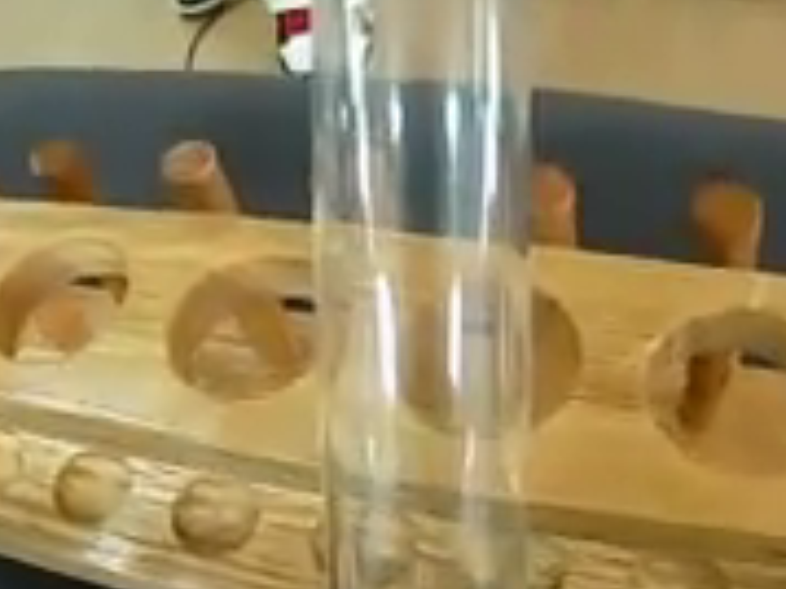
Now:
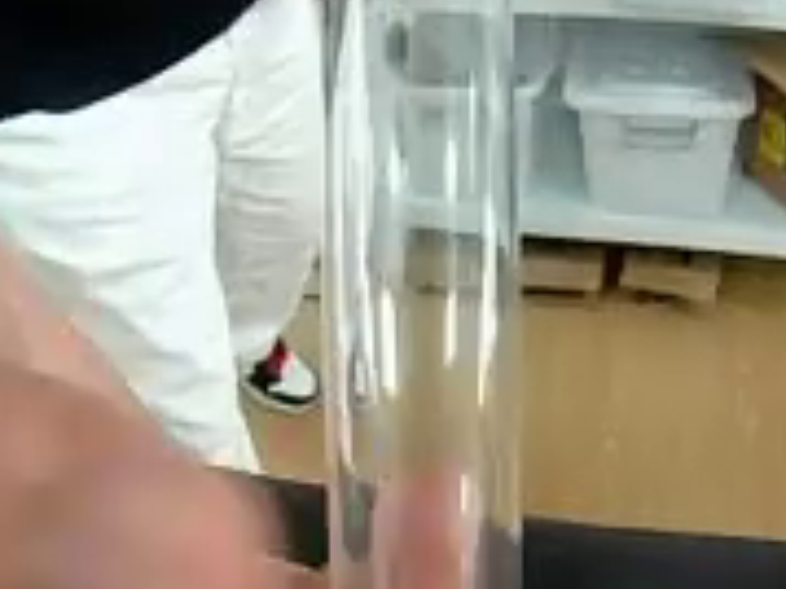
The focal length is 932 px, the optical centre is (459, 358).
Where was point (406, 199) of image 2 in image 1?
moved
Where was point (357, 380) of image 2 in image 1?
moved
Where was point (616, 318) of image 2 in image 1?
out of view
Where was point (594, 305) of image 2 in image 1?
out of view
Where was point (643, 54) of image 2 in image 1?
out of view
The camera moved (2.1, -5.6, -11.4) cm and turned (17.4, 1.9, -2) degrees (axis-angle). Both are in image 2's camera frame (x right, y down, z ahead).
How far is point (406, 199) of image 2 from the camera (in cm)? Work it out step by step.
Match in image 1: it moved, so can't triangulate
Depth by eye ~ 9.5 cm
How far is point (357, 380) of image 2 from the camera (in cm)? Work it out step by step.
Match in image 1: it moved, so can't triangulate
Depth by eye ~ 9.8 cm
